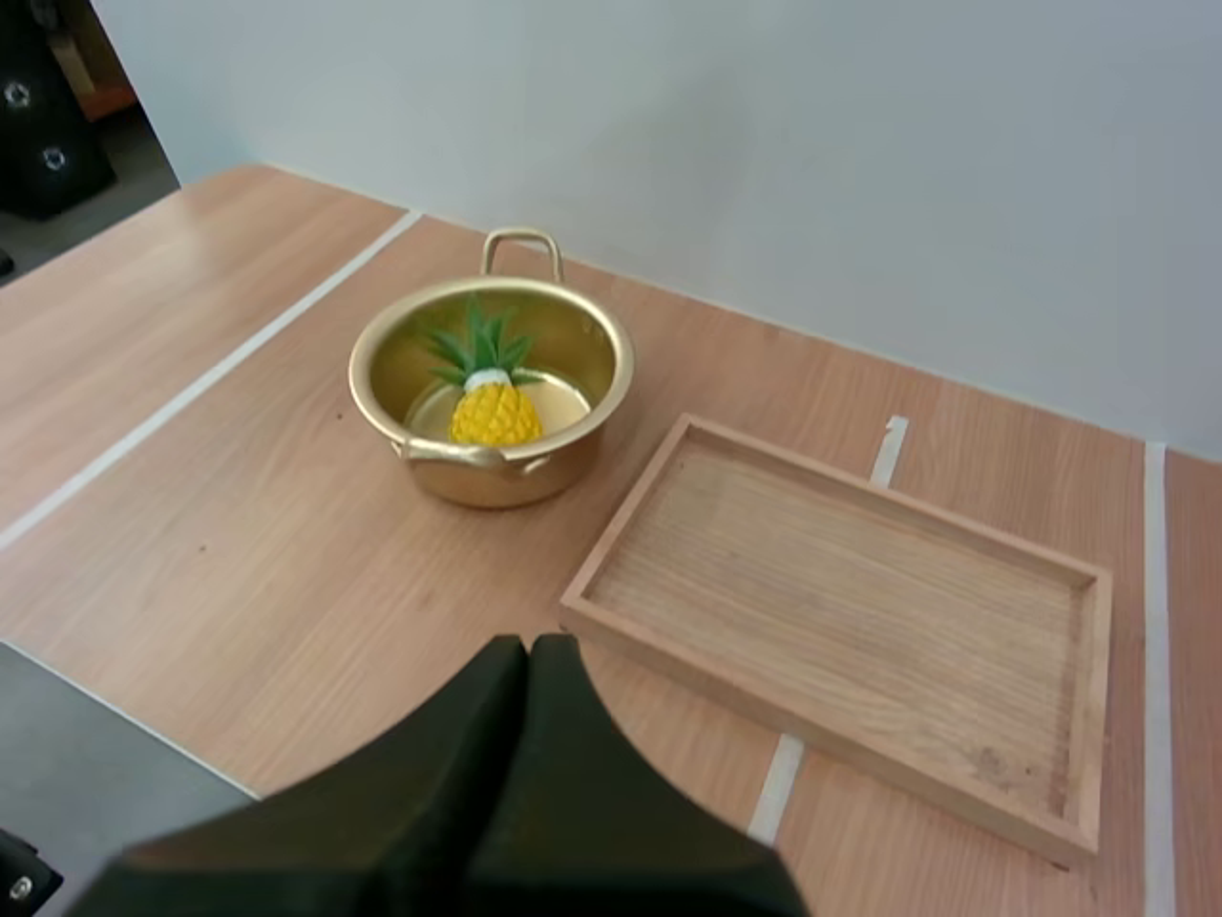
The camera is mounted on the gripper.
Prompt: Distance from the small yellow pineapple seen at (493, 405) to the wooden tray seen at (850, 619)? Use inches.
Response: Estimated: 9.2 in.

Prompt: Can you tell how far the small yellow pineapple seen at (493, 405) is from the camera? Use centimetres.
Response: Roughly 43.8 cm.

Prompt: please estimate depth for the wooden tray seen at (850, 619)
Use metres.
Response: It's about 0.399 m away.

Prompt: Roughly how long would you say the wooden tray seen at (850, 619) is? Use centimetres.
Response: Roughly 26.0 cm at its longest.

